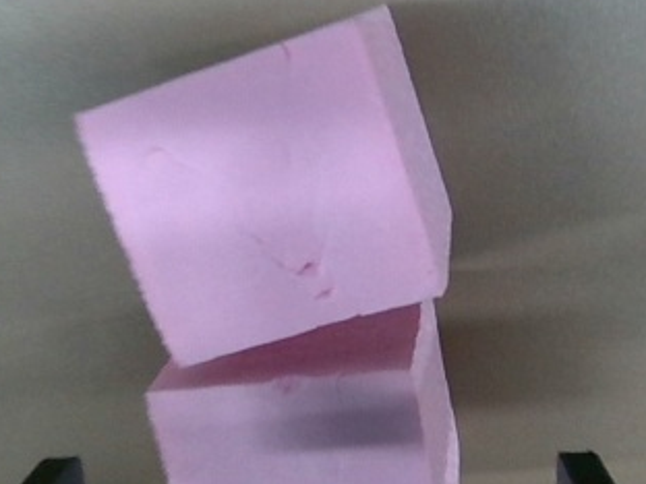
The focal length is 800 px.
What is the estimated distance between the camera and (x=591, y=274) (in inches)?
8.58

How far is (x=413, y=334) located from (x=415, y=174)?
0.040 meters

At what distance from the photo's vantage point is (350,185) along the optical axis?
163 millimetres

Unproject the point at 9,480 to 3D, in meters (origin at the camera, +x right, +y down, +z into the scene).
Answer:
(-0.102, 0.078, 0.275)

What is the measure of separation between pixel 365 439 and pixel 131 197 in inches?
2.93

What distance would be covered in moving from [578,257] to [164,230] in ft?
0.370

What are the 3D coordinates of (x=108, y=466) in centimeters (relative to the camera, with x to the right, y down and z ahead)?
(-6.8, 7.1, 26.7)

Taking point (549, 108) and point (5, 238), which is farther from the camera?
point (5, 238)

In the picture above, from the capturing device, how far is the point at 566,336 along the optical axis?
8.87 inches

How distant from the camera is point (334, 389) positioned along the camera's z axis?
18.1cm

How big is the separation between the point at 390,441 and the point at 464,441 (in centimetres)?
6.7

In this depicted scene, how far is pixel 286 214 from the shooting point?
167mm

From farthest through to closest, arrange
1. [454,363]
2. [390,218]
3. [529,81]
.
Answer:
1. [454,363]
2. [529,81]
3. [390,218]

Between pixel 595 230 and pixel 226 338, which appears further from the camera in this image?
pixel 595 230

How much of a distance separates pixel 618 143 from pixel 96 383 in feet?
0.562

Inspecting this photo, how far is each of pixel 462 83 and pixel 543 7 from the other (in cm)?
2.8

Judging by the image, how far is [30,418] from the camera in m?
0.266

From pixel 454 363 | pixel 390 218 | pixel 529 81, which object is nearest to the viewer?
pixel 390 218

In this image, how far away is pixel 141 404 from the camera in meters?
0.257

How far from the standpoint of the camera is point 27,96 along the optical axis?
23.1 centimetres

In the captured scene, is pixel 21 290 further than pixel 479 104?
Yes

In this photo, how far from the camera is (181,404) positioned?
7.43 inches

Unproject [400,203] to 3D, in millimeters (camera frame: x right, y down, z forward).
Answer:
(16, -8, 162)
